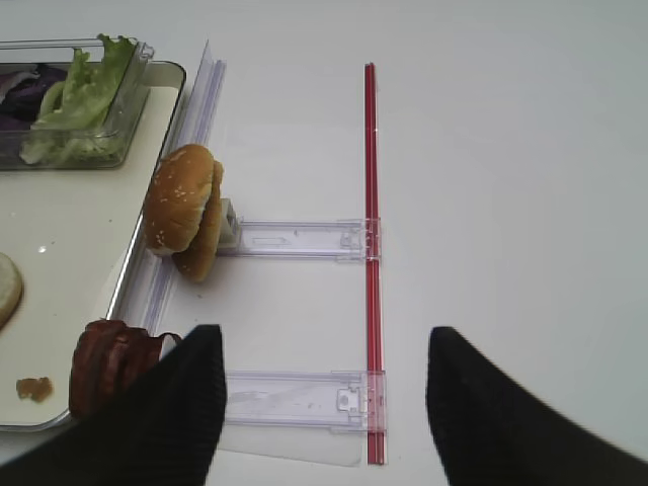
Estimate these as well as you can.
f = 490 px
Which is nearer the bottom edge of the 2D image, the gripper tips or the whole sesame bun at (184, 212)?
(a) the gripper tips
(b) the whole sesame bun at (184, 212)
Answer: a
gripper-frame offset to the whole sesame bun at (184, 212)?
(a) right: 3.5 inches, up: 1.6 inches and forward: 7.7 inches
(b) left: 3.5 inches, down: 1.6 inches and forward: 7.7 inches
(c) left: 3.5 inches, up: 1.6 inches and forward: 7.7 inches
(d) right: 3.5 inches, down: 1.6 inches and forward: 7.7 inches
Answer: b
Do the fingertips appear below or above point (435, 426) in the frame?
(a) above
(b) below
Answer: a
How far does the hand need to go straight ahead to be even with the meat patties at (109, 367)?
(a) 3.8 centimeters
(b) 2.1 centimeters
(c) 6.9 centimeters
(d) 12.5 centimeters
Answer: d
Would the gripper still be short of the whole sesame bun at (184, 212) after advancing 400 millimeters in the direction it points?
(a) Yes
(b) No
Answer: b
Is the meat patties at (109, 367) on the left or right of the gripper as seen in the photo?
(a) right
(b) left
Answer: b
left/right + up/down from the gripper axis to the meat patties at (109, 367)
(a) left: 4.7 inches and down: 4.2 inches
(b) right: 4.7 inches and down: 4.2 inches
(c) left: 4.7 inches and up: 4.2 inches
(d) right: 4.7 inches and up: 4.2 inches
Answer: a
